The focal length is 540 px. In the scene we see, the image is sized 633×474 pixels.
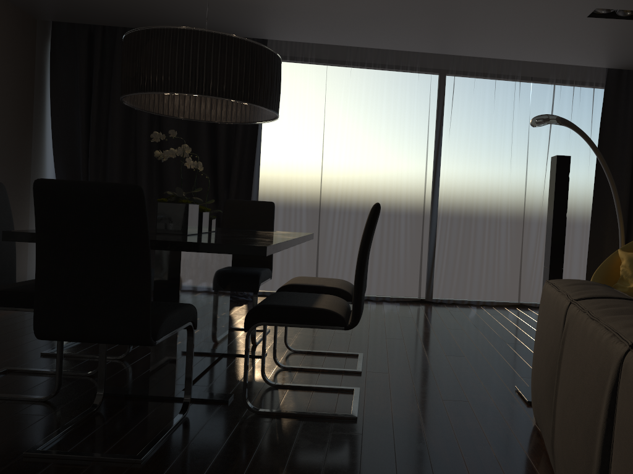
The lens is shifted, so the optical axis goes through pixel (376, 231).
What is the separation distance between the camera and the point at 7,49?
4513 mm

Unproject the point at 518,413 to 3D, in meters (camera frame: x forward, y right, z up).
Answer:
(2.60, 0.68, -0.87)

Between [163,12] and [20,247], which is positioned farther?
[20,247]

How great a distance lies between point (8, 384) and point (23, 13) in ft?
11.9

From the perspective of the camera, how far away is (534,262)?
586cm

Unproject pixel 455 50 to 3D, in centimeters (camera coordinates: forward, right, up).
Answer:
(510, 75, 170)

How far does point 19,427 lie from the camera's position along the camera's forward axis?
2.12m

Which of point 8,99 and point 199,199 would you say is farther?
point 8,99

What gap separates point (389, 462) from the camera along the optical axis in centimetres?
200

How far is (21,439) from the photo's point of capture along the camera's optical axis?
6.60 ft

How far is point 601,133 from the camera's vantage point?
5552 millimetres

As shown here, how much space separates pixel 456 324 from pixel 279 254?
202cm

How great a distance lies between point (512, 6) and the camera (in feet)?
13.1

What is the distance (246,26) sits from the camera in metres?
4.79

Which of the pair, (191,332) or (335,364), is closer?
(191,332)

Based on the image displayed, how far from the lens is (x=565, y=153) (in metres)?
5.85

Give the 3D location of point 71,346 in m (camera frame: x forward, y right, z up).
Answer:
(3.31, -1.86, -0.70)

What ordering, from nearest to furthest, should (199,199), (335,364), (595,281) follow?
(199,199) → (335,364) → (595,281)

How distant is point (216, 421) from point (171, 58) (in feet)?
5.35

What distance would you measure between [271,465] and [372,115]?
14.1 ft

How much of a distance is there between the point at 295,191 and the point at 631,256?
3217 millimetres

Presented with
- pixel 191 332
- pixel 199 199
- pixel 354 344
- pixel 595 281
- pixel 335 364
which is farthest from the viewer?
pixel 595 281

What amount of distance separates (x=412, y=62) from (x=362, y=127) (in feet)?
2.80
